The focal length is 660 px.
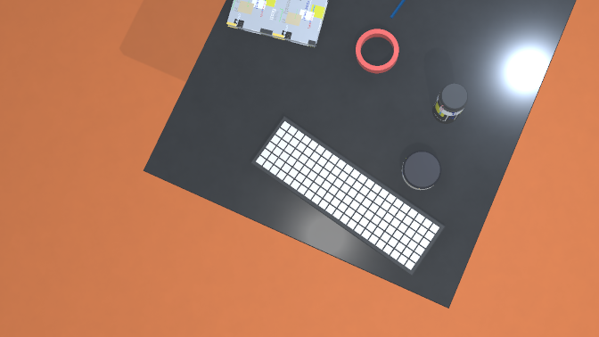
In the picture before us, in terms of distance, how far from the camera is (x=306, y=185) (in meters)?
1.456

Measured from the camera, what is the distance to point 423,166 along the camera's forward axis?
1.419m

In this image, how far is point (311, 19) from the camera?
1.503 m

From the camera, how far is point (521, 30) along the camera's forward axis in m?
1.471

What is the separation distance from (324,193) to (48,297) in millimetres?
1327

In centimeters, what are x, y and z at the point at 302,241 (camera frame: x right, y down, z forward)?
(0.7, 16.0, 145.8)

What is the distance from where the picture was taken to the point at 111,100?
2.400m

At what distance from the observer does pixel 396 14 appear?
1503 mm

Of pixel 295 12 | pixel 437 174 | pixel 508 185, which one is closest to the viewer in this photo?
pixel 437 174

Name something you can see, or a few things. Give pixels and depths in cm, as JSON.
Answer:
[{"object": "can", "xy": [421, 169], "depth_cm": 141.8}, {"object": "jar", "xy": [450, 102], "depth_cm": 131.7}, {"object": "book", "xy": [279, 6], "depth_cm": 151.4}, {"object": "keyboard", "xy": [348, 195], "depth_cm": 144.7}]

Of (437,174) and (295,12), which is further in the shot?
(295,12)

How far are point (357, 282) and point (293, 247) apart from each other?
249 millimetres

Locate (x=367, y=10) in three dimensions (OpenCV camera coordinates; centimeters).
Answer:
(15.8, -36.6, 151.1)

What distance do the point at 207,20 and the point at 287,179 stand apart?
1142mm

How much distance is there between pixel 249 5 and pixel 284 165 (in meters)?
0.381

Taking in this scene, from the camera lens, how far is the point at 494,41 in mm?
1474

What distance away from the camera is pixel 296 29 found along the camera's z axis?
4.933ft

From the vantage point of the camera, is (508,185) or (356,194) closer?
(356,194)
